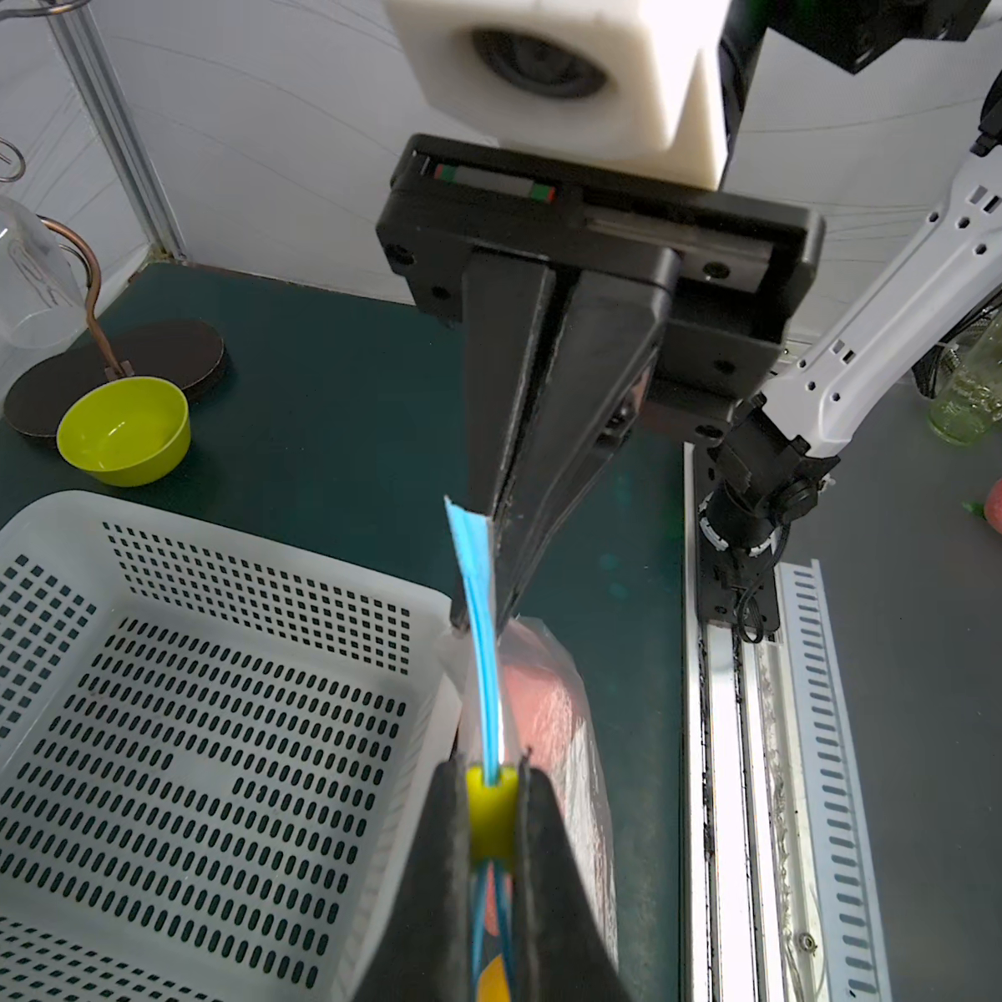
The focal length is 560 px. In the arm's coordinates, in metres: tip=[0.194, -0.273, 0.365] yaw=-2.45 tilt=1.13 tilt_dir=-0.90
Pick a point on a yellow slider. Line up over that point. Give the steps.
Yellow slider: pixel (488, 817)
Going straight down, the gripper lands at: (480, 910)
Error right in the picture ≈ -0.003 m
Error up in the picture ≈ -0.003 m
Picture right, in the arm's axes = (cos(yaw), sin(yaw)) = (cos(-2.45), sin(-2.45)) = (-0.770, -0.638)
Picture up, in the arm's axes = (-sin(yaw), cos(yaw)) = (0.638, -0.770)
Move = error right × picture right + error up × picture up = -0.003 × (-0.770, -0.638) + (-0.003) × (0.638, -0.770) = (0.000, 0.004) m
Goal = tip + move = (0.194, -0.273) + (0.000, 0.004) = (0.194, -0.269) m
Length of the move = √(0.000² + 0.004²) = 0.004 m
Lined up to begin with (within 0.02 m)? 0.004 < 0.02, so yes
